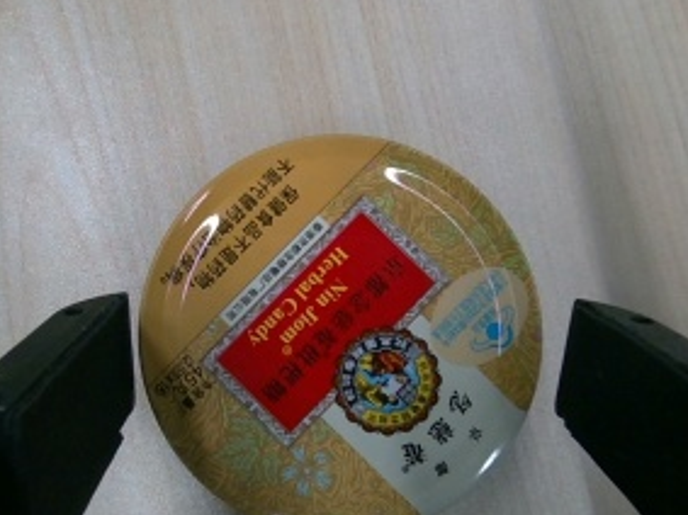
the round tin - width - 7.0 cm
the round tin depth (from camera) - 9.2 cm
